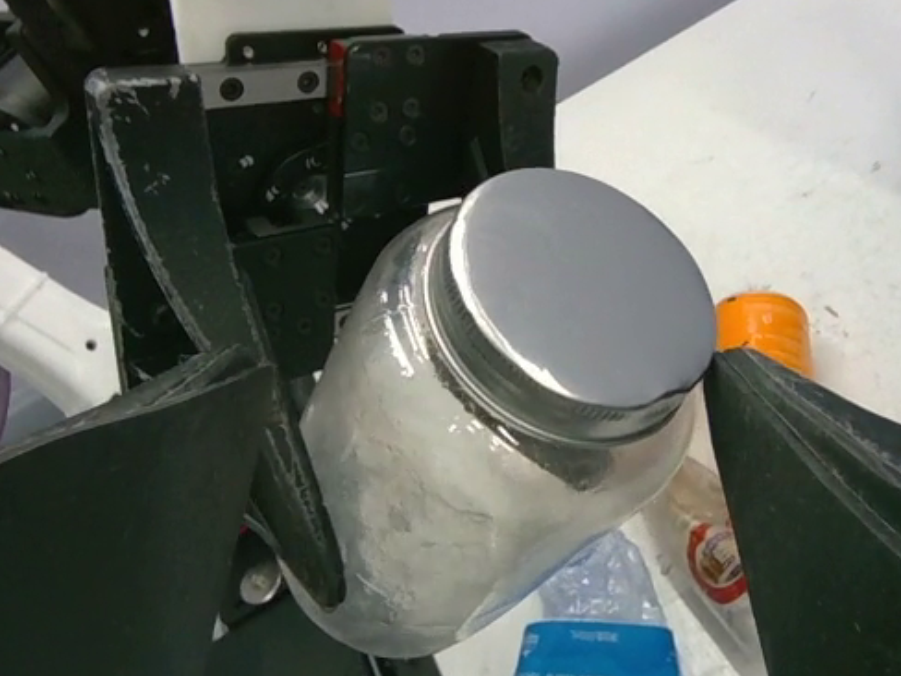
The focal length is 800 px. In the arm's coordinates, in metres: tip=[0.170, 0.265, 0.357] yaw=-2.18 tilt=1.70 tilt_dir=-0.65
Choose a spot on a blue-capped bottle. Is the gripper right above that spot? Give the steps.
Blue-capped bottle: at (595, 660)
Spot straight below the gripper: (483, 361)
Offset right in the image ~ -0.048 m, after correcting for the viewing angle (in raw pixels, the point is right of the landing spot)
Offset up in the image ~ 0.067 m, after correcting for the viewing angle (in raw pixels, the point is below the landing spot)
Image right, in the arm's axes = (cos(yaw), sin(yaw)) = (cos(-2.18), sin(-2.18)) = (-0.572, -0.820)
Image up, in the arm's axes = (-sin(yaw), cos(yaw)) = (0.820, -0.572)
Move = offset right * image right + offset up * image up = -0.048 * (-0.572, -0.820) + 0.067 * (0.820, -0.572) = (0.082, 0.001) m
Goal = tip + move = (0.170, 0.265) + (0.082, 0.001) = (0.252, 0.266) m
Length of the move = sqrt(0.082**2 + 0.001**2) = 0.082 m
Lined up (within 0.02 m)? 0.082 >= 0.02, so no
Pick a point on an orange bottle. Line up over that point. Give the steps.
Orange bottle: at (763, 324)
Spot straight below the gripper: (483, 361)
Offset right in the image ~ 0.081 m
Offset up in the image ~ 0.239 m
Image right, in the arm's axes = (cos(yaw), sin(yaw)) = (cos(-2.18), sin(-2.18)) = (-0.572, -0.820)
Image up, in the arm's axes = (-sin(yaw), cos(yaw)) = (0.820, -0.572)
Move = offset right * image right + offset up * image up = 0.081 * (-0.572, -0.820) + 0.239 * (0.820, -0.572) = (0.150, -0.203) m
Goal = tip + move = (0.170, 0.265) + (0.150, -0.203) = (0.320, 0.062) m
Length of the move = sqrt(0.150**2 + (-0.203)**2) = 0.252 m
Lined up before moving (within 0.02 m)? 0.252 >= 0.02, so no
